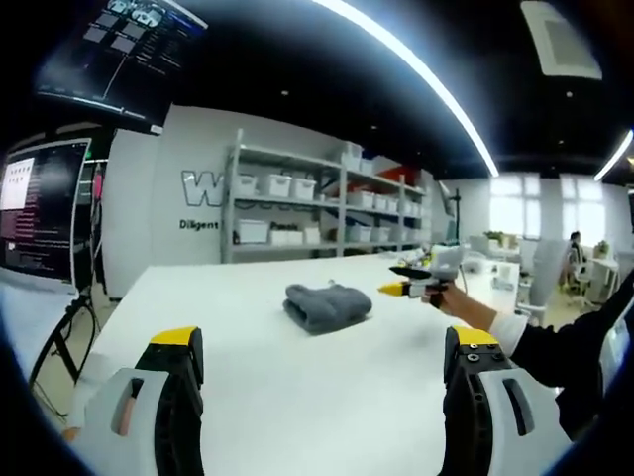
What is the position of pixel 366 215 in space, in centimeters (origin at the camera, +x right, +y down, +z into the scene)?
(87.7, -43.2, 401.6)

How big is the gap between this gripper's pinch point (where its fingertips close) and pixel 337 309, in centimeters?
39.1

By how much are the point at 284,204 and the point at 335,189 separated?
92.9 centimetres

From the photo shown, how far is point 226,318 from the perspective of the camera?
480 millimetres

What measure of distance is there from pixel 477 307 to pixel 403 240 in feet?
13.400

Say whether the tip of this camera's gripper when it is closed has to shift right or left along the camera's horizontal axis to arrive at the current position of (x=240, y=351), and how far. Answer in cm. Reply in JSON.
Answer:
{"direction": "left", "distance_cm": 15.6}

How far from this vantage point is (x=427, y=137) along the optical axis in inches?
146.34

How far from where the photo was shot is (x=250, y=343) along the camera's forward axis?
1.257 ft

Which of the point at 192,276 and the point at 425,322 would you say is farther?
the point at 192,276

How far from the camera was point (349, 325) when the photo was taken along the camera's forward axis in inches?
19.67

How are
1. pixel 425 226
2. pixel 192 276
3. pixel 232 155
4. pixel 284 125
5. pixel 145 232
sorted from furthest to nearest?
1. pixel 425 226
2. pixel 284 125
3. pixel 232 155
4. pixel 145 232
5. pixel 192 276

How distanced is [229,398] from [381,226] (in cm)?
424.5

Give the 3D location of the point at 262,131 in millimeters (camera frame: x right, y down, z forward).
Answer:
(-870, -1572, 2743)

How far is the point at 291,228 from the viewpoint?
3083 mm

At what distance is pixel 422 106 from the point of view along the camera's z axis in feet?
8.943

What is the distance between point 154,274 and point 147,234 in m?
1.775

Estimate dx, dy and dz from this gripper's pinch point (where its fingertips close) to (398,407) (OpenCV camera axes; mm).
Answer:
(115, 193, 90)

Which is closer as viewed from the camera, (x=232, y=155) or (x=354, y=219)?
(x=232, y=155)

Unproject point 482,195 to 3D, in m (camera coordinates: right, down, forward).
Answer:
(4.419, -1.146, 4.404)

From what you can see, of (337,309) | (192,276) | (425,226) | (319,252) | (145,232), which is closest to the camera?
(337,309)

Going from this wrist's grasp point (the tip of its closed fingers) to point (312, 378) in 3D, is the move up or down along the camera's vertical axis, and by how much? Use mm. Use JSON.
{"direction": "down", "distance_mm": 183}

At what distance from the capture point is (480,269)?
103.7cm

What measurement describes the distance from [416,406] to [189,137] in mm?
3086

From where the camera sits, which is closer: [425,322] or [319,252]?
[425,322]

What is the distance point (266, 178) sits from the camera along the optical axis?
230.3cm

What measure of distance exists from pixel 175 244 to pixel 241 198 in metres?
1.064

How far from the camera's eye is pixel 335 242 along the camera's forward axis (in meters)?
3.097
